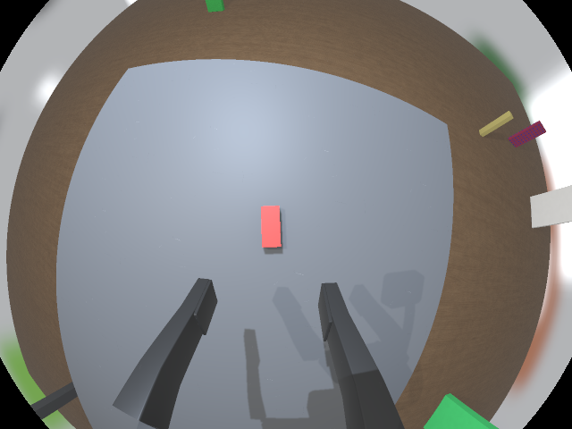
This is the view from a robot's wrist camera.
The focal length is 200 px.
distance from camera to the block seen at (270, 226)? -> 8.7 inches
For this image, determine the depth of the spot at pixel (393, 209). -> 9.4 inches
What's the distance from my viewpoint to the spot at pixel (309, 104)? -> 10.2 inches
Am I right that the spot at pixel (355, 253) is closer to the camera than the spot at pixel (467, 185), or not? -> yes
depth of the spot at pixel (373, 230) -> 9.3 inches
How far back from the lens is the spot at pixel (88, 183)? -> 9.1 inches
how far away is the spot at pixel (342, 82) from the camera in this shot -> 10.6 inches
